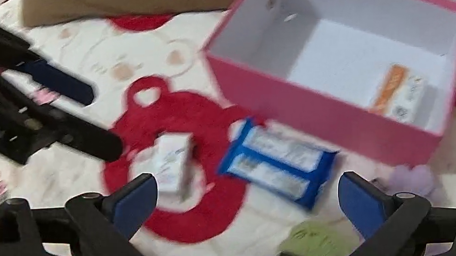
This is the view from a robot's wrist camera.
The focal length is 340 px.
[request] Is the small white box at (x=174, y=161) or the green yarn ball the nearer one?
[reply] The green yarn ball.
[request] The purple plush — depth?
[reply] Around 0.330 meters.
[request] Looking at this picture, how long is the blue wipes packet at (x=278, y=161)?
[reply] Around 0.124 meters.
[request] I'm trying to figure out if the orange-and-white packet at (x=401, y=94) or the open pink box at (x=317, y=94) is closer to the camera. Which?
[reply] The open pink box.
